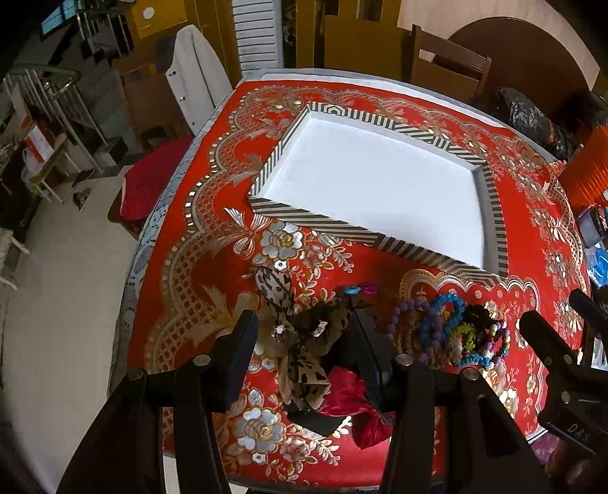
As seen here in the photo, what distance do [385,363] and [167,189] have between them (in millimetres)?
356

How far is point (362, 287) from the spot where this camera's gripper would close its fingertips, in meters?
0.120

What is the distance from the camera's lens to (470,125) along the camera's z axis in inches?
15.99

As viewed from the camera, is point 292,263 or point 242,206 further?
point 242,206

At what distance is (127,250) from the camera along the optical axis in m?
1.054

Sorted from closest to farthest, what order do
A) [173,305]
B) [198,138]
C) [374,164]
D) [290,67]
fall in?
[173,305], [374,164], [198,138], [290,67]

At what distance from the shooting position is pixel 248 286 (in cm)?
24.1

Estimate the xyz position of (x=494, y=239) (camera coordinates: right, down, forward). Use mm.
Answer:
(269, -23, 249)

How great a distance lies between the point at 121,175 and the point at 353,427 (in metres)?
2.117

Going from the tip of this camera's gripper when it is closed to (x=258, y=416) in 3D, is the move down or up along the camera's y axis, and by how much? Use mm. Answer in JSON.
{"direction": "down", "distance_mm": 121}

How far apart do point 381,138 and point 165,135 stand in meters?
1.149

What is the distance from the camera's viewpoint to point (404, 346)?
0.210 m

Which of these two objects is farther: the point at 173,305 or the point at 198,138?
the point at 198,138

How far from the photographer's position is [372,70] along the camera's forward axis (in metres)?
0.735

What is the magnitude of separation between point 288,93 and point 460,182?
0.383 metres

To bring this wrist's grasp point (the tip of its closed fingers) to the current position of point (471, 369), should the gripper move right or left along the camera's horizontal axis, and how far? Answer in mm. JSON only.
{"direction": "right", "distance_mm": 61}

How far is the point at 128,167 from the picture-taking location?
1.417 meters

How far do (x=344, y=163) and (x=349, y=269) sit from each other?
160 millimetres

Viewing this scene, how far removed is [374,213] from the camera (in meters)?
0.278

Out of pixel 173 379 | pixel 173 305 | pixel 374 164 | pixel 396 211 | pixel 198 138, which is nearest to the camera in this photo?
pixel 173 379

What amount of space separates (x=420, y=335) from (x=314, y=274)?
0.131 metres

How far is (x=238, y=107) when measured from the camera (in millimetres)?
386

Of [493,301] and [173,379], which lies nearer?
[173,379]

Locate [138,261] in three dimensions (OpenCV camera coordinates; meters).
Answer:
(-0.220, 0.008, 0.252)

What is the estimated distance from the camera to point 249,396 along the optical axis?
0.193 meters

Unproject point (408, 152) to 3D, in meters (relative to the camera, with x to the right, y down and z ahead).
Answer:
(0.169, -0.167, 0.329)

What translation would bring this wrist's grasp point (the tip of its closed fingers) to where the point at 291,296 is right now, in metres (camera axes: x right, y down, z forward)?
(-0.012, 0.004, 0.087)
